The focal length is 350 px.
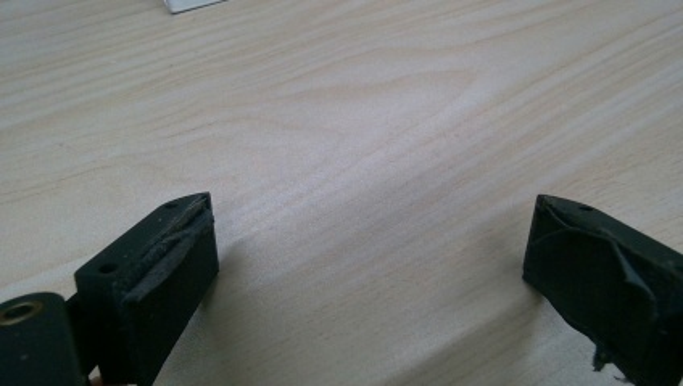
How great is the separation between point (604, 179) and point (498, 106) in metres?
0.040

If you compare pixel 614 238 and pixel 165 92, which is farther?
pixel 165 92

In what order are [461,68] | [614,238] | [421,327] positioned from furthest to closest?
[461,68] → [421,327] → [614,238]

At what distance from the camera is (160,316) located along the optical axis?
65 millimetres

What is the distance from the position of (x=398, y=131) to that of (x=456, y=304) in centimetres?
5.8

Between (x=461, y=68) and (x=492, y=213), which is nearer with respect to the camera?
(x=492, y=213)

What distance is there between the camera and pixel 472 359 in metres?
0.085

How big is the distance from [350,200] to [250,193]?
1.21 inches

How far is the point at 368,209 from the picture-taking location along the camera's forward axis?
0.344 ft

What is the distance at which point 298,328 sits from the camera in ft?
0.293

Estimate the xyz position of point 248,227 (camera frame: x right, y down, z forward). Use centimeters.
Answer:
(-2.7, 1.0, 10.2)

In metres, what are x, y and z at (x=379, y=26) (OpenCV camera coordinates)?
(0.016, -0.069, 0.144)

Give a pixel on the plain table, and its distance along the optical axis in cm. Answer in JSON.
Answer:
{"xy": [347, 121], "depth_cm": 12.1}

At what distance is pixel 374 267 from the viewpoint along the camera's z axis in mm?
97

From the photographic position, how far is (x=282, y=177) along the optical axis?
110 millimetres

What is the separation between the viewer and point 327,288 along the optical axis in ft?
0.309

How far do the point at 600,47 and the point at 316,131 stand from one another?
119mm

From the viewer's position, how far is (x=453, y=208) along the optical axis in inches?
4.13
